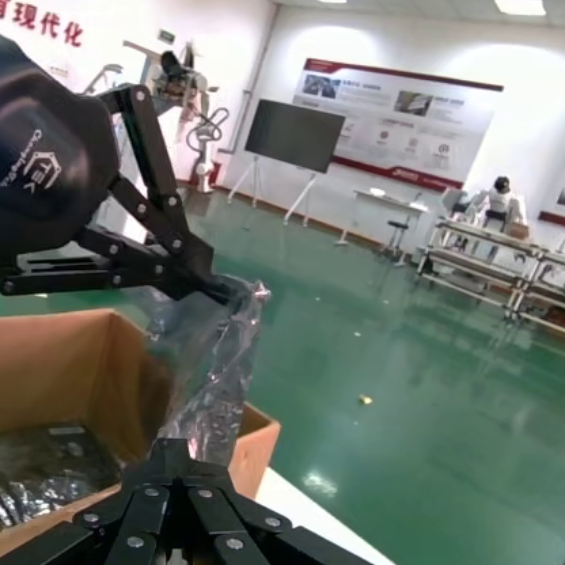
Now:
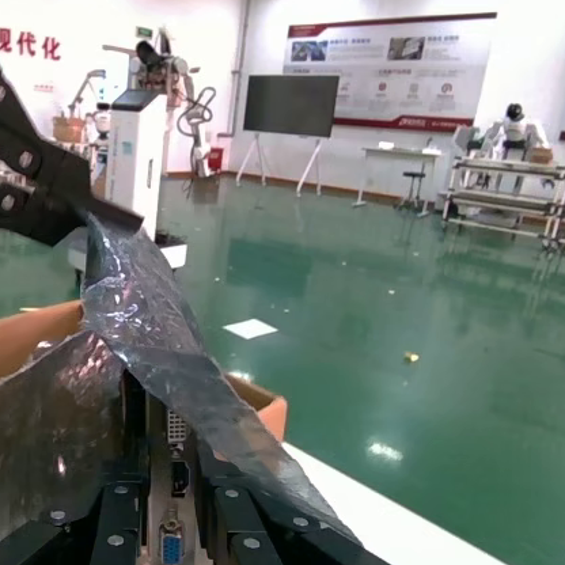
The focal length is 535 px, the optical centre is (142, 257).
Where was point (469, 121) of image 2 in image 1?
[458, 184]
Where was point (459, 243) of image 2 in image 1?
[428, 298]
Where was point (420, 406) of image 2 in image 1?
[364, 446]
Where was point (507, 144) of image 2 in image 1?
[489, 213]
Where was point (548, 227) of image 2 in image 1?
[512, 299]
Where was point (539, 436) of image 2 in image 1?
[466, 492]
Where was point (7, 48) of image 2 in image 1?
[30, 25]
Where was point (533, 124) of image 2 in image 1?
[516, 199]
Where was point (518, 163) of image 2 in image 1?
[496, 234]
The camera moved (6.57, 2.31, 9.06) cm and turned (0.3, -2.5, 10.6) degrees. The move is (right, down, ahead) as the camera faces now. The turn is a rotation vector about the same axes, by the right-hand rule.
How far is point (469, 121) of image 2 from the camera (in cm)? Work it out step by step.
Same point in image 1: (458, 184)
Lens distortion: small
With the camera's turn undone = (458, 184) rotated by (-0.3, 2.5, -10.6) degrees = (471, 124)
Parallax in y = 124 - 121 = 3 px, too small to triangulate
Estimated depth ≈ 628.0 cm
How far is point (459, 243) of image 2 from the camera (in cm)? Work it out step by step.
Same point in image 1: (428, 298)
Lens distortion: small
With the camera's turn undone = (428, 298) rotated by (-0.3, 2.5, -10.6) degrees = (462, 245)
Parallax in x = 462 - 459 = 3 px, too small to triangulate
Estimated depth ≈ 510.7 cm
